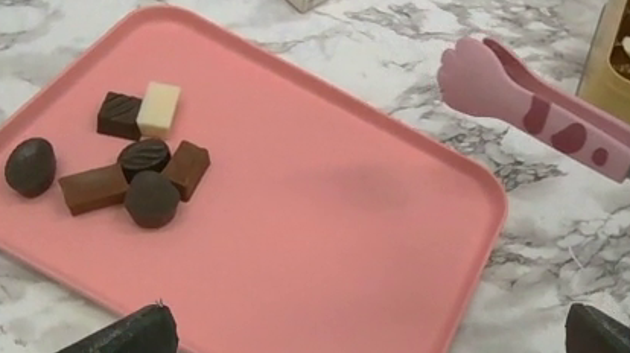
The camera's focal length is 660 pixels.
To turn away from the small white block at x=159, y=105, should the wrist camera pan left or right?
Right.

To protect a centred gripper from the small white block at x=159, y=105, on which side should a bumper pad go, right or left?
Left.

